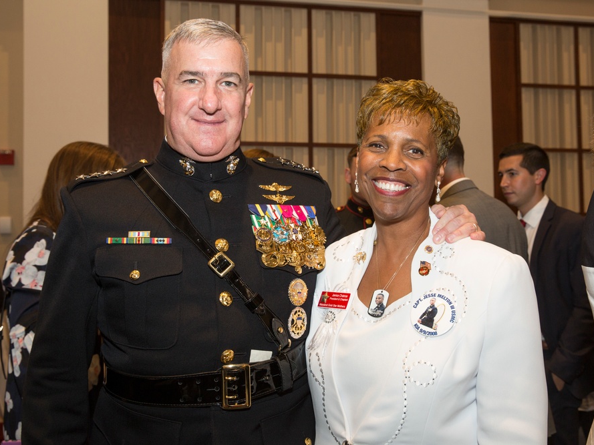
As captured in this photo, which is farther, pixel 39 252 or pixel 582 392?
pixel 582 392

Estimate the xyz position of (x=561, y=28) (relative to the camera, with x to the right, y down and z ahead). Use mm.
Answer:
(2830, -2080, 6086)

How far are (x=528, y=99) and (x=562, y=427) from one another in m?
3.80

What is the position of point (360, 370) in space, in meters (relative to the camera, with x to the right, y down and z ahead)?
(0.17, 0.39, 1.50)

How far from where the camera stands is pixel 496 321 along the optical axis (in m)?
1.39

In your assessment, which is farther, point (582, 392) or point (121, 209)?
point (582, 392)

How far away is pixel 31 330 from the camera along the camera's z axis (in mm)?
2332

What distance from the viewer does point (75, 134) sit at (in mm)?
4908

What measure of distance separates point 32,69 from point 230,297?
13.8ft

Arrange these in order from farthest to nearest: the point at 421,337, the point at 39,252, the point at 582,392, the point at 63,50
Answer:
the point at 63,50 > the point at 582,392 > the point at 39,252 > the point at 421,337

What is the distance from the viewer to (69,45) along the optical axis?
16.1ft

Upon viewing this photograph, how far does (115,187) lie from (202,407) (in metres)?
0.65

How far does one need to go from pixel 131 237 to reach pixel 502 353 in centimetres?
99

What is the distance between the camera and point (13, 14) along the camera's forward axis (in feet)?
17.5

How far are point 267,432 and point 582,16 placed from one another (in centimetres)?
623

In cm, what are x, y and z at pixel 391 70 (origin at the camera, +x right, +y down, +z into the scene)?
(95, -152, 571)

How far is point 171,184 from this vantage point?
163cm

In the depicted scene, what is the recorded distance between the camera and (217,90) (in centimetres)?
156

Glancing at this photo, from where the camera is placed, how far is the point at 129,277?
1481 mm

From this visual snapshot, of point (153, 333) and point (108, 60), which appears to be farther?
point (108, 60)

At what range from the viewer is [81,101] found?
16.2ft

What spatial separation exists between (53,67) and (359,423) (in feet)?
14.7

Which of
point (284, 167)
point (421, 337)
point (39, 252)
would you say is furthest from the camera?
point (39, 252)
